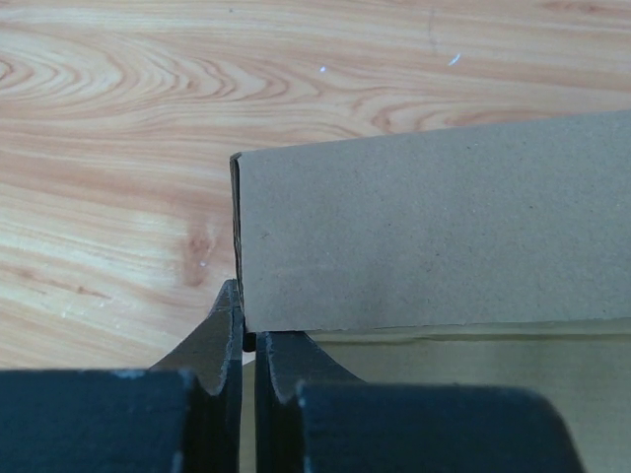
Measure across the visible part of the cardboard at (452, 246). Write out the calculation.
Real size ≈ 4.7 cm
Edge pixels: (447, 130), (456, 323)
Size in pixels = √((456 − 447)² + (323 − 130)²) = 193 px
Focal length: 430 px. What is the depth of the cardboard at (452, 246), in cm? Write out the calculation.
Depth = focal length × real size / size in pixels = 430 × 4.7 / 193 = 10.5 cm
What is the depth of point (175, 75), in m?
0.245
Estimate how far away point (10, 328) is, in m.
0.234
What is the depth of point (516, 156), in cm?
10.0
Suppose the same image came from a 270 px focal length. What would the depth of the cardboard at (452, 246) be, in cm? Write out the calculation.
Depth = focal length × real size / size in pixels = 270 × 4.7 / 193 = 6.6 cm
